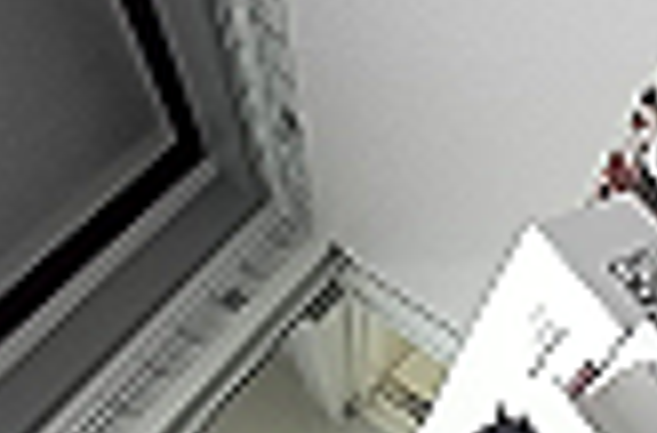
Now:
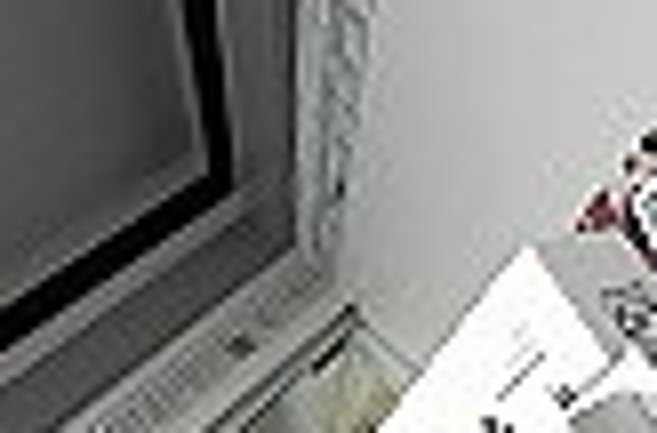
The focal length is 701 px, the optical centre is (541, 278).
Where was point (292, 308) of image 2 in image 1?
[276, 258]
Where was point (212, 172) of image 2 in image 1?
[180, 141]
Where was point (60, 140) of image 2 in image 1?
[21, 122]
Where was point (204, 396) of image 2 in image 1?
[206, 349]
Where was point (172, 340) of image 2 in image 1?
[166, 302]
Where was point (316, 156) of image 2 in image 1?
[260, 90]
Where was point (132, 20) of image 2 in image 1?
out of view
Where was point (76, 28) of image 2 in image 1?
[10, 3]
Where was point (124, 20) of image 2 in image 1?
out of view
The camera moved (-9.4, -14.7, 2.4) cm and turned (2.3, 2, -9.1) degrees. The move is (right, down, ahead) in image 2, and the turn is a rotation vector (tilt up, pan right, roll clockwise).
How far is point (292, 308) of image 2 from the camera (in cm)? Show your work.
In image 1: (276, 258)
Lens distortion: small
With the camera's turn undone = (276, 258) rotated by (-2.3, -2, 9.1) degrees = (253, 242)
Shift in y = 242 - 308 = -66 px
Pixels from centre = 242 - 278 = -36 px
Depth = (focal length × move down - pixels from centre × move ahead) / shift = (701 × (-14.7) - (-36) × 2.4) / (-66) = (-10304.7 - (-86.4)) / (-66) = -10218.3 / (-66) = 154.8 cm
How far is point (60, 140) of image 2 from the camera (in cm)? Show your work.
In image 1: (21, 122)
Lens distortion: small
With the camera's turn undone = (21, 122) rotated by (-2.3, -2, 9.1) degrees = (18, 64)
Shift in y = 64 - 140 = -76 px
Pixels from centre = 64 - 278 = -214 px
Depth = (focal length × move down - pixels from centre × move ahead) / shift = (701 × (-14.7) - (-214) × 2.4) / (-76) = (-10304.7 - (-513.6)) / (-76) = -9791.1 / (-76) = 128.8 cm
